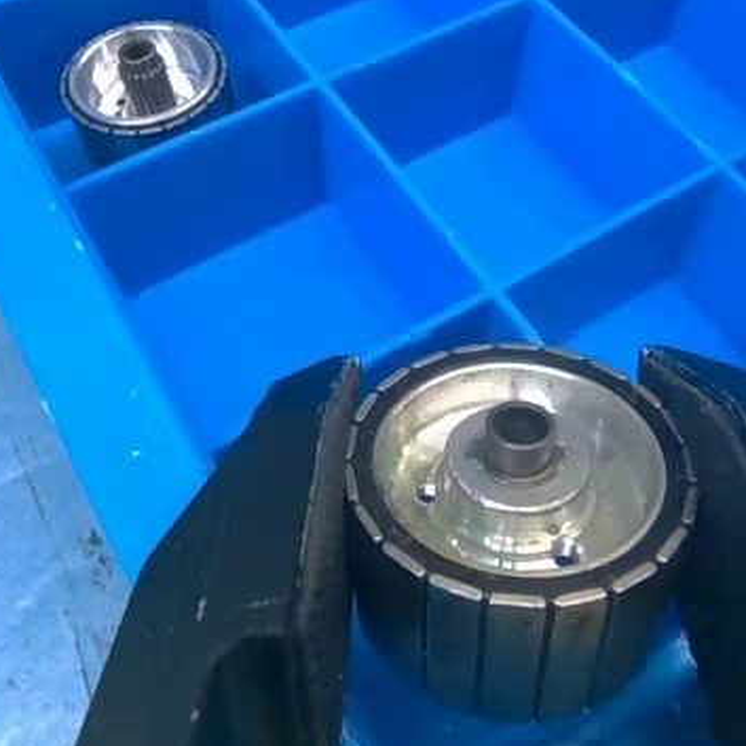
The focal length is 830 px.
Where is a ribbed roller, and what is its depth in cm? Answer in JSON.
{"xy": [514, 523], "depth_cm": 7.5}
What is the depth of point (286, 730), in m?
0.061
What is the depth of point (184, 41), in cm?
17.6
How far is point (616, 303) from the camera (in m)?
0.165
